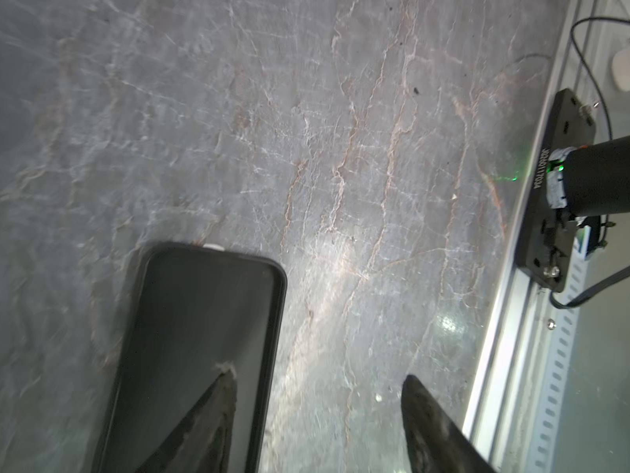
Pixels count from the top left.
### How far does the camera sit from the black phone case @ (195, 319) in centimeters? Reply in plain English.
The depth is 14.3 centimeters.

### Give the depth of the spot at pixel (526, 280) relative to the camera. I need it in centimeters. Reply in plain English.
The camera is 25.1 centimeters from the spot at pixel (526, 280).

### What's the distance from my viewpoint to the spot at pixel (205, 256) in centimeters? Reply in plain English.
It's roughly 14.6 centimeters from the lens.

